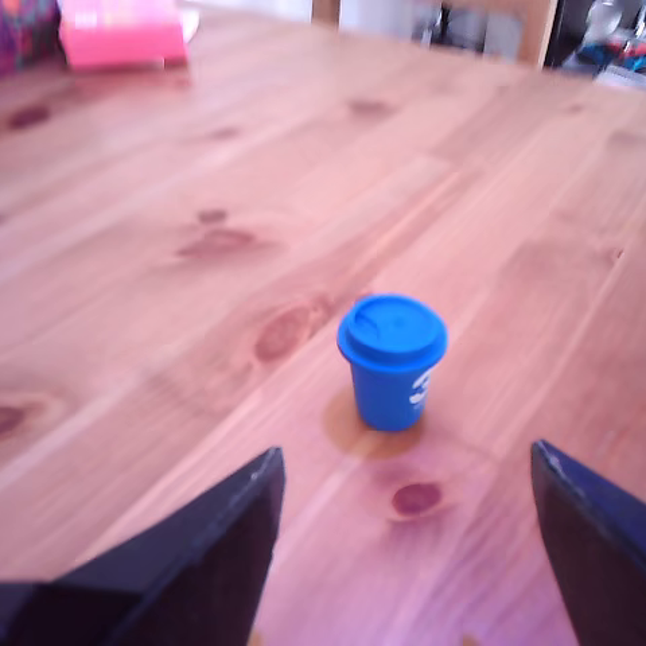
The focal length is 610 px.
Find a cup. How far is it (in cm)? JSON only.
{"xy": [393, 339], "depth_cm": 19.1}
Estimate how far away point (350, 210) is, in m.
0.33
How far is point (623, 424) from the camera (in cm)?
22.1
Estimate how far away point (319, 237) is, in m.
0.31
